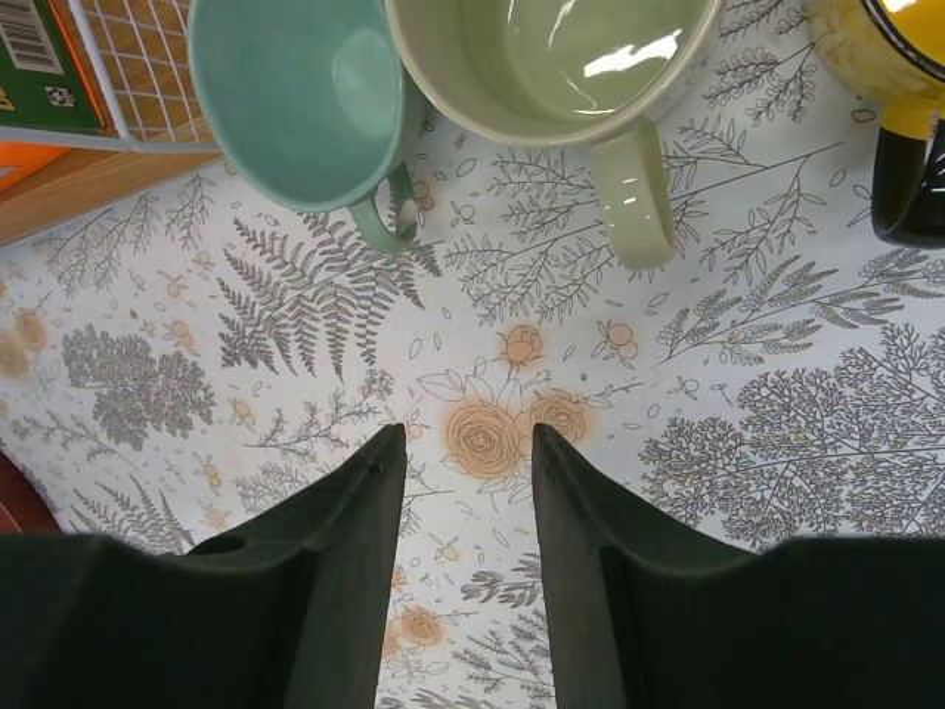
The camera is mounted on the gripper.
With respect to the yellow mug located at (861, 55), what is the relative position of the black handle located at (907, 177) along the camera's left/right, up/down and forward/back axes? Give it in inches. Positive means right and up and forward. Format: JSON -> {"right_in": 0.2, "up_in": -1.5, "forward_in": -0.5}
Relative to the camera, is the teal cup closer or farther than the yellow mug? Format: JSON -> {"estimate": "farther"}
The gripper should line up with the teal cup; which way should it move sideways? Format: JSON -> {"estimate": "left"}
